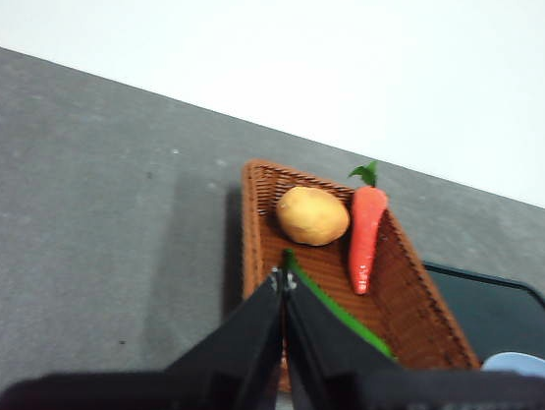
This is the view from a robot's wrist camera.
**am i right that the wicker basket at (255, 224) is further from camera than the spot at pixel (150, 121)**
No

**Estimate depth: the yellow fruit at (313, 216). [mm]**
From the viewpoint of this photo, the yellow fruit at (313, 216) is 456 millimeters away.

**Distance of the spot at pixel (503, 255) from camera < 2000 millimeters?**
Yes

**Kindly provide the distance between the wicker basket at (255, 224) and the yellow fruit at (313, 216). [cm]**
Between the wicker basket at (255, 224) and the yellow fruit at (313, 216), the distance is 7.3 centimeters.

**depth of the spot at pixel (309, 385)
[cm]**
In camera coordinates, the spot at pixel (309, 385) has a depth of 8.5 centimeters.

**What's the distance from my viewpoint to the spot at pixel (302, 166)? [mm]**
Along the camera's viewing axis, the spot at pixel (302, 166) is 716 millimeters out.

